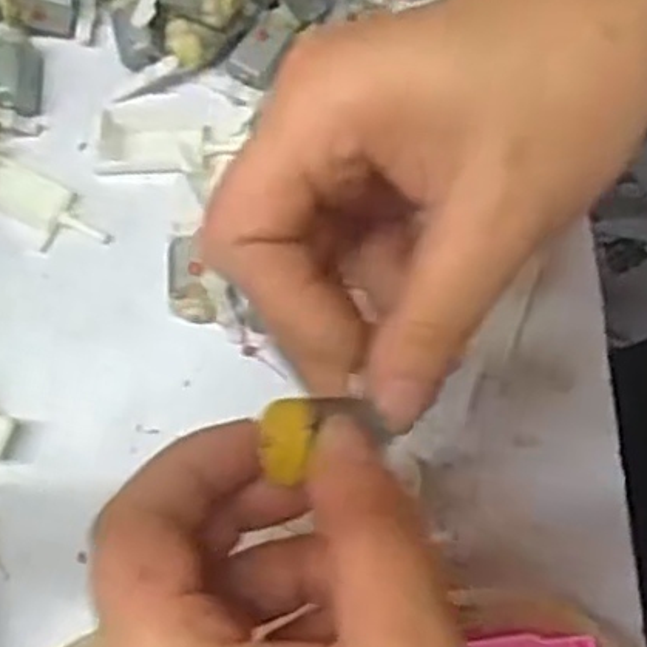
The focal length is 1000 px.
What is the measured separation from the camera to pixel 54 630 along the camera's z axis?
0.321 meters

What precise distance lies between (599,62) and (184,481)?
0.417 ft

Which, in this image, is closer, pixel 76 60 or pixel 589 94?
pixel 589 94

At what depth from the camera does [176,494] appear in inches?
8.17

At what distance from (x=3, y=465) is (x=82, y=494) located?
3.0cm

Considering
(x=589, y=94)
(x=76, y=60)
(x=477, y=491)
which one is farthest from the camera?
(x=76, y=60)

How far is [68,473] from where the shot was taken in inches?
13.35

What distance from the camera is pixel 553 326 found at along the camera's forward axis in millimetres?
358

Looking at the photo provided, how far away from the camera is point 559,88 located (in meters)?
0.222

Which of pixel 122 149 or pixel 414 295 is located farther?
pixel 122 149

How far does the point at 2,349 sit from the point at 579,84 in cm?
22.0

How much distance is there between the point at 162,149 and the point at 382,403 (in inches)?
6.88

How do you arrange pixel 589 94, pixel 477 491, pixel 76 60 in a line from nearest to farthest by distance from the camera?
pixel 589 94, pixel 477 491, pixel 76 60

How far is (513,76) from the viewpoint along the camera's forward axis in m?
0.221

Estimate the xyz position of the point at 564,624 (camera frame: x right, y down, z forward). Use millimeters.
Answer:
(71, 89, 296)

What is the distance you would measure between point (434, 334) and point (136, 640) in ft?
0.317

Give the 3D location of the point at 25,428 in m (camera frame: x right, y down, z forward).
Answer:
(-0.104, 0.037, 0.342)

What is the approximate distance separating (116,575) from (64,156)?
8.83 inches

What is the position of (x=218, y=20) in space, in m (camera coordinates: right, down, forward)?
(-0.037, -0.106, 0.360)

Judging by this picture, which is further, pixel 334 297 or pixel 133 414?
pixel 133 414

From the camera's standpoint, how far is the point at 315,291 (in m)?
0.232

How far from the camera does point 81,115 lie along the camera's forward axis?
380 mm

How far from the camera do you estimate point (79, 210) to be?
0.367 m
